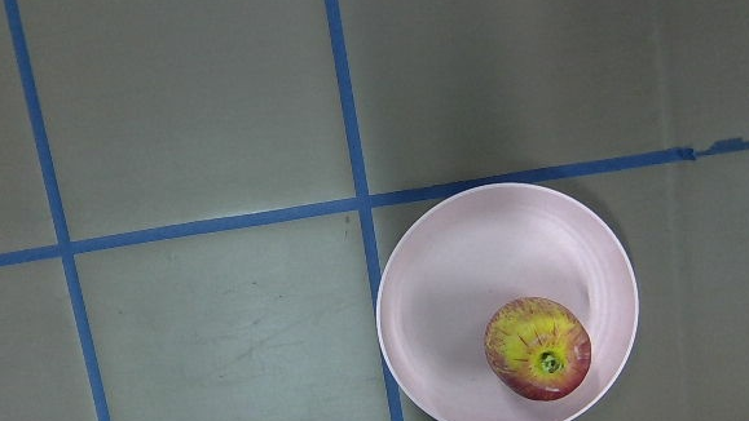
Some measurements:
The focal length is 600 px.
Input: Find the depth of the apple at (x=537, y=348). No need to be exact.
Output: Around 41 centimetres.
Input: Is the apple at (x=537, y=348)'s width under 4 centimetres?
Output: No.
